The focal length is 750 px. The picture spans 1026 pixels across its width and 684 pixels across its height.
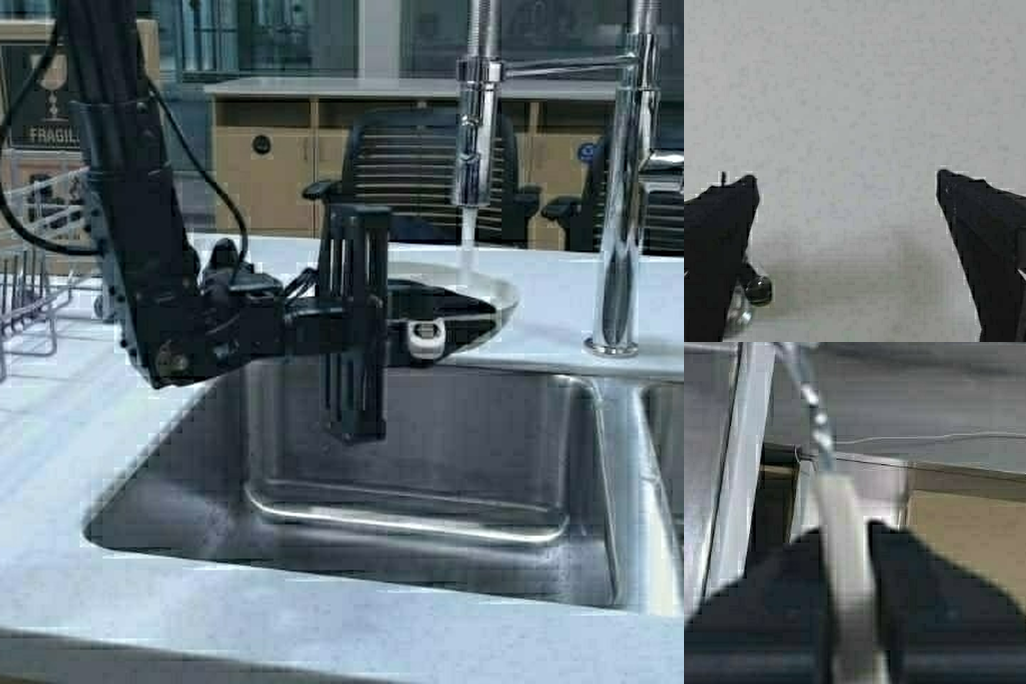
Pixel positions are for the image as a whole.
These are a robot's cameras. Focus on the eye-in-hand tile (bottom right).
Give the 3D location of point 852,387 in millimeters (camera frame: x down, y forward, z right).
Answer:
(-313, 1865, -5)

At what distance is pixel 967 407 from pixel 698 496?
126.6 centimetres

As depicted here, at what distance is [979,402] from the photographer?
1.873m

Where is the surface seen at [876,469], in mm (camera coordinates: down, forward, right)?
(-114, 1954, 56)

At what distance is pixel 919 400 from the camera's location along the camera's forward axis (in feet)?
6.140

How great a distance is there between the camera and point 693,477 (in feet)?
2.323

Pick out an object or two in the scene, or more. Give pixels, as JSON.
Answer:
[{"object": "handle", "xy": [847, 620]}]

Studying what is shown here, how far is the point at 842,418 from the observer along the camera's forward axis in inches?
73.27

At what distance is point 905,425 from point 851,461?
16.5cm

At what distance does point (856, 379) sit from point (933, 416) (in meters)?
0.214

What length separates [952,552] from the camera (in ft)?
7.020

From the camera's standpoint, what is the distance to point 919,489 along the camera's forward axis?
211.1 cm

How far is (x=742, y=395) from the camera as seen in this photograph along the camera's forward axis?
729 mm

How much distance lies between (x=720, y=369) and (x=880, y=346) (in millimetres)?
1200

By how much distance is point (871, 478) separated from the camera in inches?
80.61
